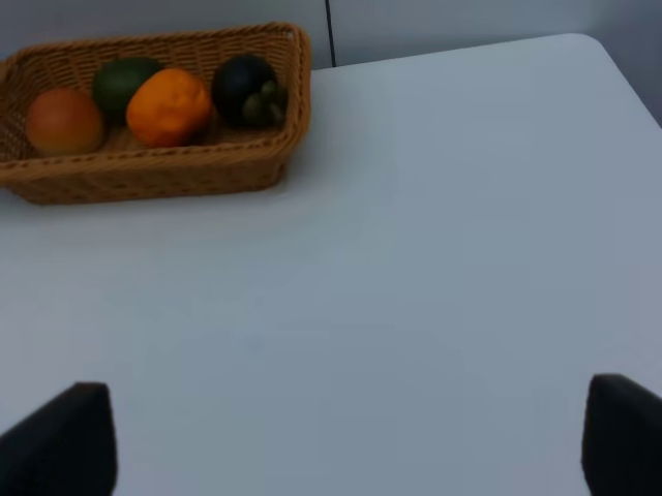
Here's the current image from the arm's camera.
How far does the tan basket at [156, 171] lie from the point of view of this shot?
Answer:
Close to 49.4 cm.
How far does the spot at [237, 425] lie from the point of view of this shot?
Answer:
Close to 40.0 cm.
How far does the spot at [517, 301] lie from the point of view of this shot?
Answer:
Close to 44.5 cm.
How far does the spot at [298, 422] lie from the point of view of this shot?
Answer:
Close to 39.8 cm.
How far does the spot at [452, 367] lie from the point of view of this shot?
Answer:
Close to 41.4 cm.
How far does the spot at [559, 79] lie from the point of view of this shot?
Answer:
Close to 61.0 cm.
